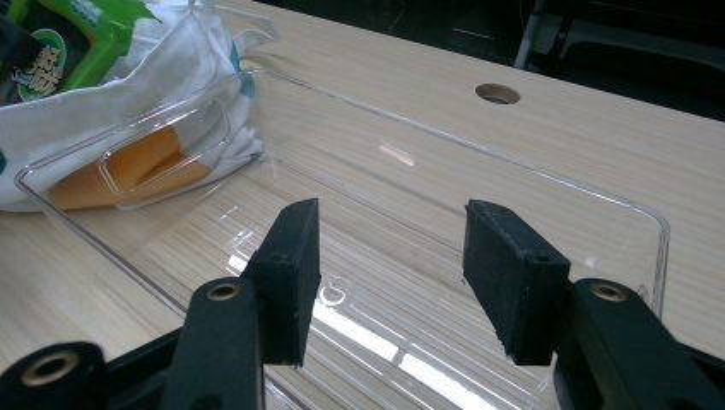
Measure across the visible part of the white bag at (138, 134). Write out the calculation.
Physical span ~ 12.6 cm
Edges: (133, 29), (142, 201)
Apparent span = sqrt((142 - 133)**2 + (201 - 29)**2) = 172 px
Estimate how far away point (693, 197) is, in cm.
29.6
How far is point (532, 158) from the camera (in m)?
0.327
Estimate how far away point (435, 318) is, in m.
0.210
